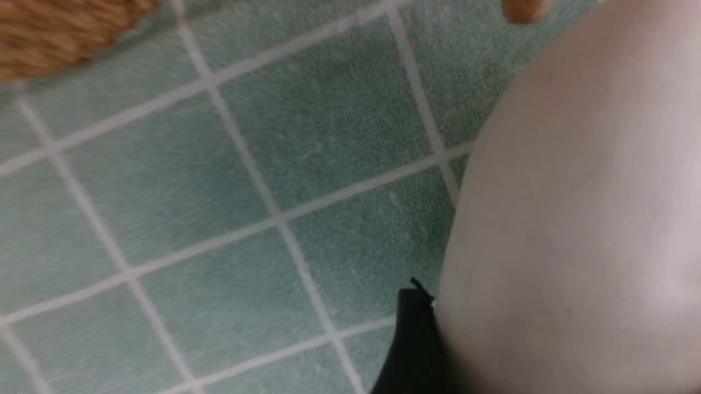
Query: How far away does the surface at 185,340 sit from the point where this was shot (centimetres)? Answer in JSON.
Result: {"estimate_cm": 15.1}
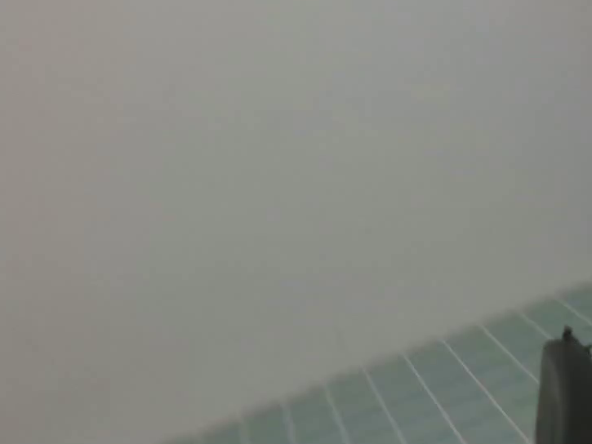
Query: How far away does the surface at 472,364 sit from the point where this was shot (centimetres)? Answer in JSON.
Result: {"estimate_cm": 68.1}
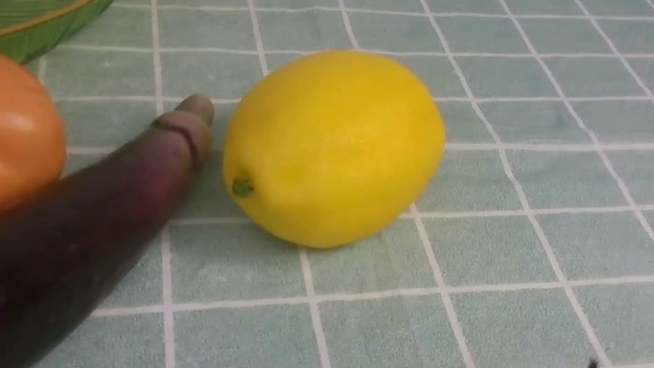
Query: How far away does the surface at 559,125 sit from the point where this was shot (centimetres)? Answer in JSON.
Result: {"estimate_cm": 37.1}
